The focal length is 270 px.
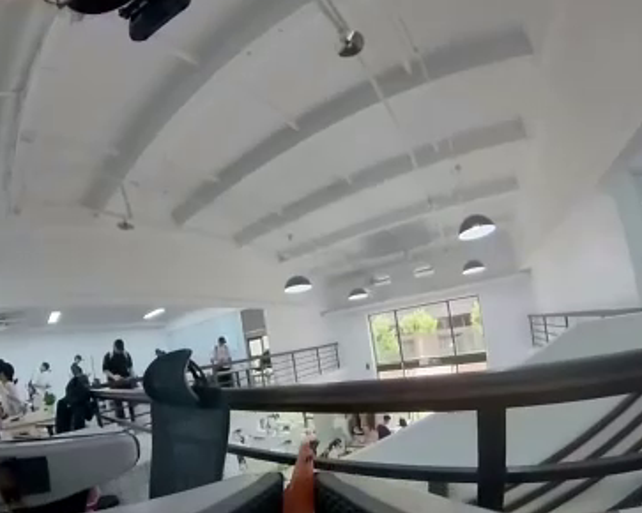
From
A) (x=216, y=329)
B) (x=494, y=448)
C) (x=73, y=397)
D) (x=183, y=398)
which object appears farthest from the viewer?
(x=216, y=329)

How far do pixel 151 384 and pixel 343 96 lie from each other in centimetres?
332.6

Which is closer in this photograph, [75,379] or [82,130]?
[75,379]

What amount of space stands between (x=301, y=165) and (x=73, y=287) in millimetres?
3781

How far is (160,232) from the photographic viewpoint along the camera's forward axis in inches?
169.86

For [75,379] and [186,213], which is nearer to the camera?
[75,379]

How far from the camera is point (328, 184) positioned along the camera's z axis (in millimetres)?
4620

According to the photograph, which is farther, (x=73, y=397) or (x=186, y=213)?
(x=186, y=213)

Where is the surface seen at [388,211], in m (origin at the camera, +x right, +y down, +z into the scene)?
(1.336, -0.927, 5.528)

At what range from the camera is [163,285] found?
13.643 ft

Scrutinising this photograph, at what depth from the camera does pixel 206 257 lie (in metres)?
4.922

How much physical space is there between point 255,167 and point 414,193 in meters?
2.886

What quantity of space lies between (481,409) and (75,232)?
4.980m

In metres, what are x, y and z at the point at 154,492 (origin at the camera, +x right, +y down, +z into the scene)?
(-0.584, 0.780, 0.582)

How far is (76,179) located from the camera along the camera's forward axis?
269.6 centimetres

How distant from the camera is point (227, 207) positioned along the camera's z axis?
14.928 ft

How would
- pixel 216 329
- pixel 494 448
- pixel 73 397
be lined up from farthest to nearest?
pixel 216 329
pixel 73 397
pixel 494 448

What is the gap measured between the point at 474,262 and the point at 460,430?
4534 millimetres

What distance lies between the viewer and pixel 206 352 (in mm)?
5230

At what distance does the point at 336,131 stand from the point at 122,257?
11.984ft

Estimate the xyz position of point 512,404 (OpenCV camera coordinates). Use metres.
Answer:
(0.380, 0.256, 0.409)

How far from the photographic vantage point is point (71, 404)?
1.355 metres

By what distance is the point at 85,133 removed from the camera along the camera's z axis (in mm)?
2241
